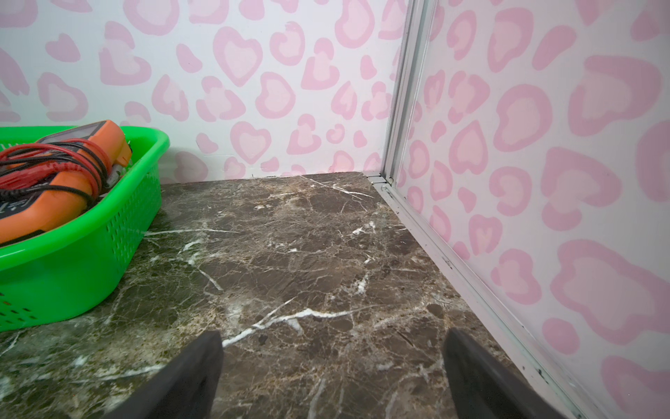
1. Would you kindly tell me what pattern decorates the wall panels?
The panels are covered in pink hearts on a white background.
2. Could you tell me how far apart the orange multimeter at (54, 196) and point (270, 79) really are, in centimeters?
about 33.6 centimetres
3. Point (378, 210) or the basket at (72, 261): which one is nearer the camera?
the basket at (72, 261)
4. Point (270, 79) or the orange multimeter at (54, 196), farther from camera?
point (270, 79)
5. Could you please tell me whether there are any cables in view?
Yes, there are.
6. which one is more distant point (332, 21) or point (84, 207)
point (332, 21)
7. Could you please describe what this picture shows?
A green plastic basket holding an orange device with red and black cables sits on a dark marbled surface, beside white panels with pink hearts.
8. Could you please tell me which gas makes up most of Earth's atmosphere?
Nitrogen.
